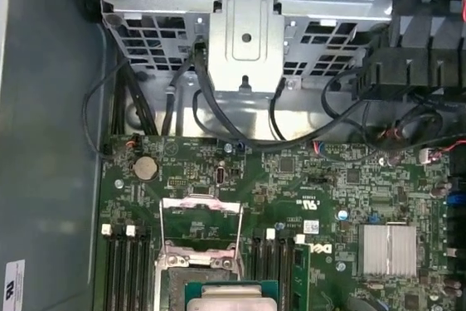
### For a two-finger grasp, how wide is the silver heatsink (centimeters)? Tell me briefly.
About 4.7 cm, judging by the image.

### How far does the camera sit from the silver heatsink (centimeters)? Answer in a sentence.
The depth is 27.0 cm.

